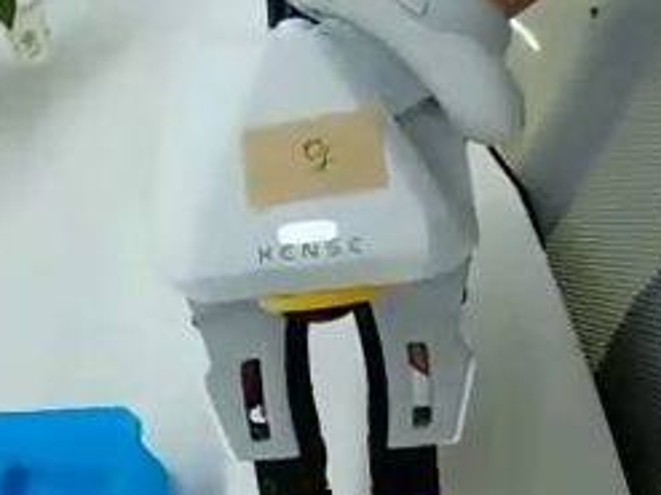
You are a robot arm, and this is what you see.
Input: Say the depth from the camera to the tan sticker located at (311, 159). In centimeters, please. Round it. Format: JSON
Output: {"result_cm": 10}
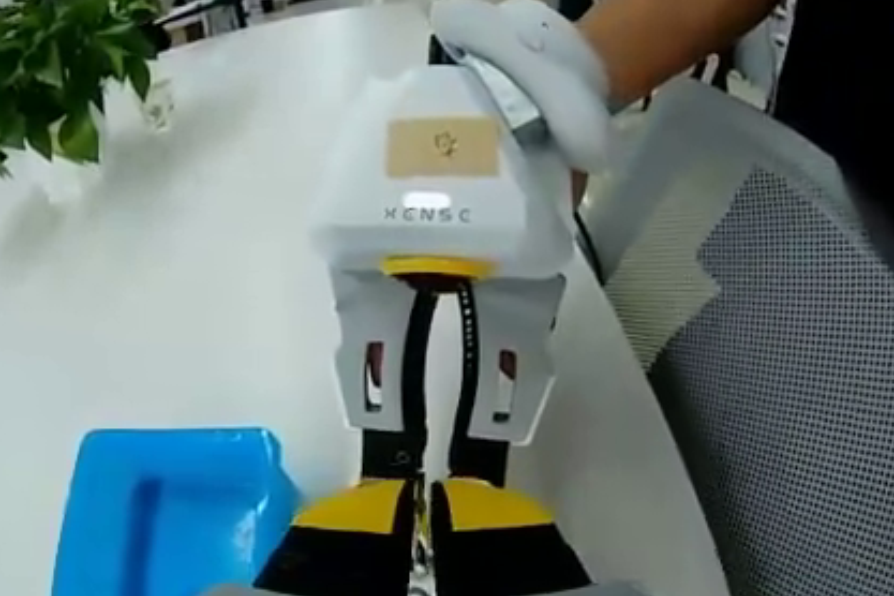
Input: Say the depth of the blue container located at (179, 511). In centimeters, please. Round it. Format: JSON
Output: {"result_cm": 21}
